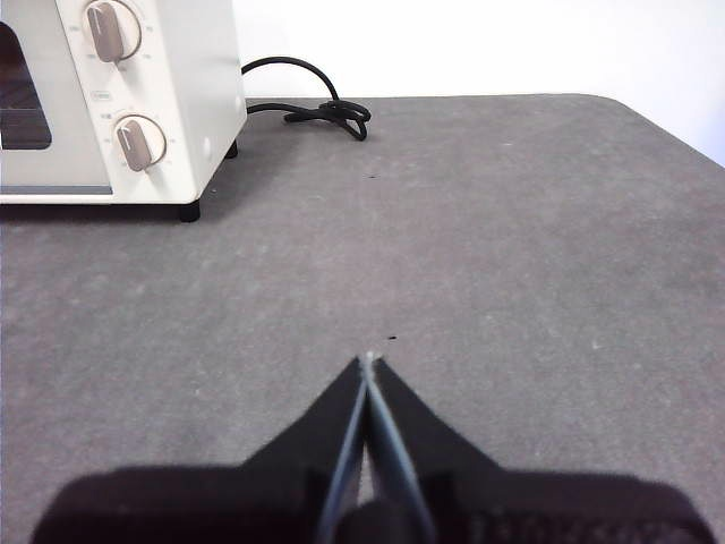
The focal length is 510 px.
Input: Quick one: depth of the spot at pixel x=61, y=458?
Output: 10 inches
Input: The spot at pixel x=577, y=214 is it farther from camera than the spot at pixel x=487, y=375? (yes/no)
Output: Yes
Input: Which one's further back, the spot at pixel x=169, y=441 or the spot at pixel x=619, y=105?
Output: The spot at pixel x=619, y=105
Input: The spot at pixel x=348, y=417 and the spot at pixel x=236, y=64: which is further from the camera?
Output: The spot at pixel x=236, y=64
